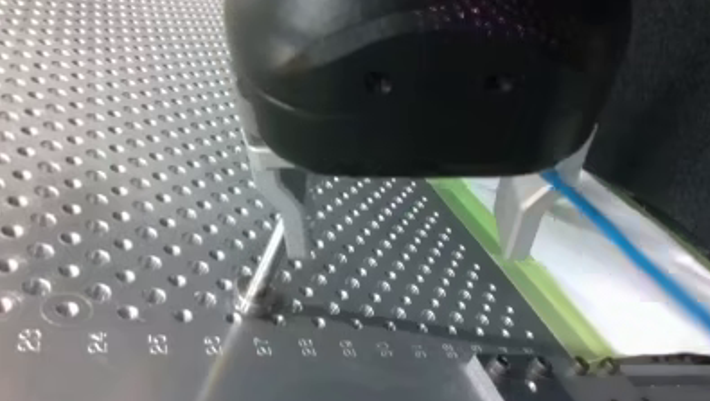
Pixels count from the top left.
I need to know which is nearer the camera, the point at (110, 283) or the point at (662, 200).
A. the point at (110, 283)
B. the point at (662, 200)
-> A
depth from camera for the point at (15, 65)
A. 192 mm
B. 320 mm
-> B
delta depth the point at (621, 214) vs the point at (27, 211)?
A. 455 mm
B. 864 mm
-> A
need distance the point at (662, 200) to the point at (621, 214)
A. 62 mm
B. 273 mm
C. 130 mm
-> C
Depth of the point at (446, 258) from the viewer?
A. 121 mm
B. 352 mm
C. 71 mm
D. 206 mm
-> B
